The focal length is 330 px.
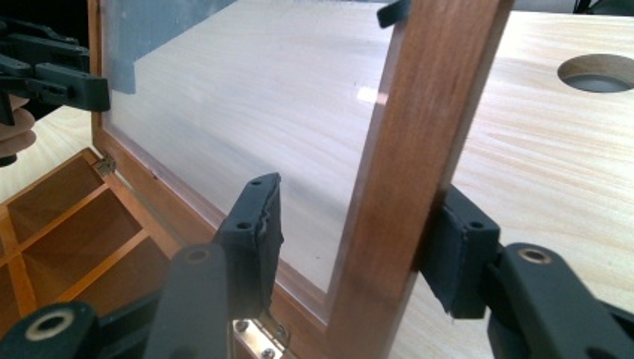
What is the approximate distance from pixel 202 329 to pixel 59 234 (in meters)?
0.199

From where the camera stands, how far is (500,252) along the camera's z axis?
7.0 centimetres

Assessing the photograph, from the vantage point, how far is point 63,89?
8.00 inches

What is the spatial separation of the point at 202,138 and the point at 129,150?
0.250ft

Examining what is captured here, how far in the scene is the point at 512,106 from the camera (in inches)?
9.22

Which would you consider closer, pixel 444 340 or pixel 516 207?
pixel 444 340

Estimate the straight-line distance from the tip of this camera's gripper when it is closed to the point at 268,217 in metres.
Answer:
0.036

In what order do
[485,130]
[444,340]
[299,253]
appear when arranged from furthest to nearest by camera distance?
[485,130], [444,340], [299,253]

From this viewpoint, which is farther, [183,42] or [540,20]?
[540,20]

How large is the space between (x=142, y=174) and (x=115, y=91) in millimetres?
73

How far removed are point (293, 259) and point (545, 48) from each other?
0.293 m

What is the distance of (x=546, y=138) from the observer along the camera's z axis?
20.8cm

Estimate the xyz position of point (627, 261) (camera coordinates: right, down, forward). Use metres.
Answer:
(0.144, 0.038, 0.150)

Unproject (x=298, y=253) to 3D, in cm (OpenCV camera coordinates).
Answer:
(-0.6, 2.3, 10.0)

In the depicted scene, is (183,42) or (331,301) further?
(183,42)

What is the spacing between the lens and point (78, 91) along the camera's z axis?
205 millimetres

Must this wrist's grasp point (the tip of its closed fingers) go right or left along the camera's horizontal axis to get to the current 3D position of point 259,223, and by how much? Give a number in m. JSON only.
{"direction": "left", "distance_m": 0.022}

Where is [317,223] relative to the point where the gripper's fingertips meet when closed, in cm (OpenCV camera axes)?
(-0.8, 0.7, -1.7)

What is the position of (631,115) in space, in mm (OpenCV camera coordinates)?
(198, -40, 203)

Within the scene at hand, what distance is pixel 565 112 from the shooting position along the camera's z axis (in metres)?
0.218

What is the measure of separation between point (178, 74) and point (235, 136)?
6.7cm

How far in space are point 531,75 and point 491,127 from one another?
0.226 feet

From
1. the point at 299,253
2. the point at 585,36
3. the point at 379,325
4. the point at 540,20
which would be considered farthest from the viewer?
the point at 540,20

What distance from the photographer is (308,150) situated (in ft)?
0.319

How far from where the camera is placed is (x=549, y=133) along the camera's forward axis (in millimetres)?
210

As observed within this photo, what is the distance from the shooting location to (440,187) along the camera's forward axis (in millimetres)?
69

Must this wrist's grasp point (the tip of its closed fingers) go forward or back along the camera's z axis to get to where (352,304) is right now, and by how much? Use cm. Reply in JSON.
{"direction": "back", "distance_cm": 2.9}
